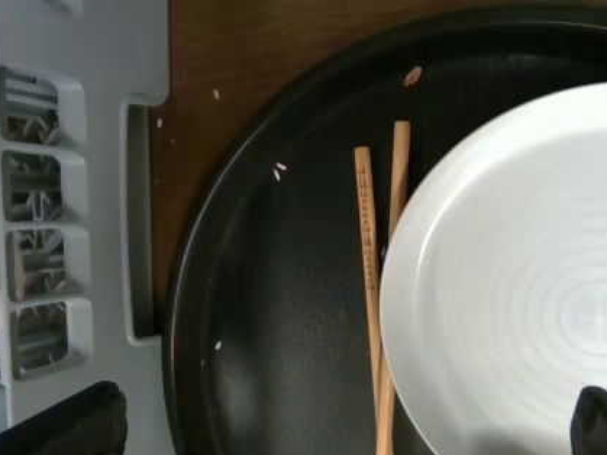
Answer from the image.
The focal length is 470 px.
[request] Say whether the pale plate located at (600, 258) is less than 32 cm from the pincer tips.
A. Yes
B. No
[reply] A.
